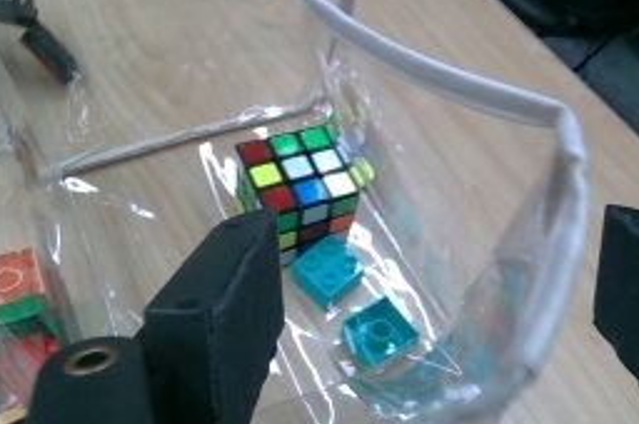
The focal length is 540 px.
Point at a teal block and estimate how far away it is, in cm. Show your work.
Location: (380, 335)
Edge pixels: (349, 350), (403, 318)
Apparent span = √((403 − 349)² + (350 − 318)²) = 63 px
Real span ≈ 3.5 cm
Distance from the camera = focal length × real span ÷ apparent span = 540 × 3.5 ÷ 63 = 30.0 cm
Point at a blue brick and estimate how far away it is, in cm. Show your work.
Location: (325, 270)
Edge pixels: (307, 291), (349, 249)
Apparent span = √((349 − 307)² + (291 − 249)²) = 59 px
Real span ≈ 3.5 cm
Distance from the camera = focal length × real span ÷ apparent span = 540 × 3.5 ÷ 59 = 32.0 cm
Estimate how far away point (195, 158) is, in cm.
36.9
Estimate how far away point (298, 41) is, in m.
0.464
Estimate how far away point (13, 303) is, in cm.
24.7
